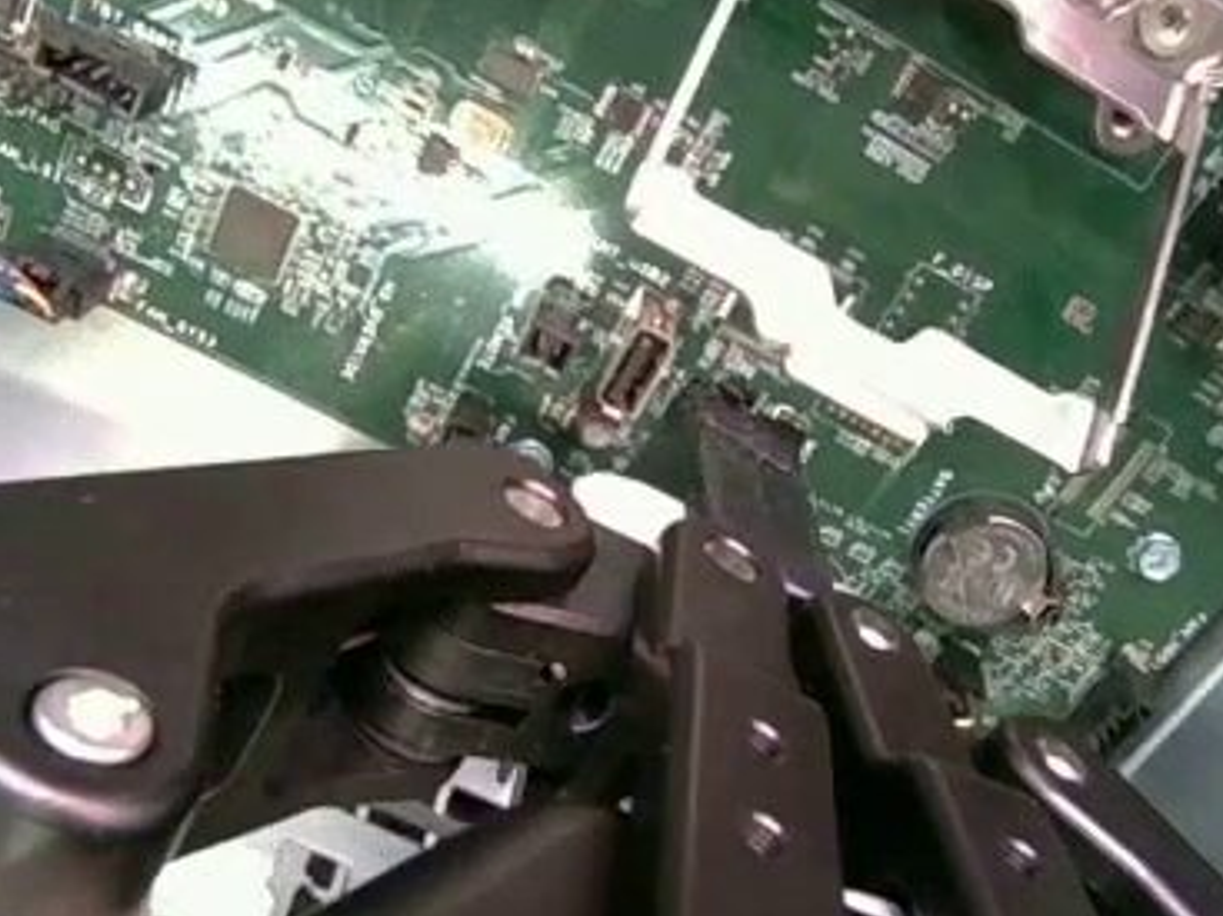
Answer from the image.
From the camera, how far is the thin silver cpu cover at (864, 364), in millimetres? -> 140
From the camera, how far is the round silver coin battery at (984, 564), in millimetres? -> 206
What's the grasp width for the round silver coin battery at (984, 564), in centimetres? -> 2.1
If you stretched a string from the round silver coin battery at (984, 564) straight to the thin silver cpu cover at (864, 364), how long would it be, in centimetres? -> 7.6
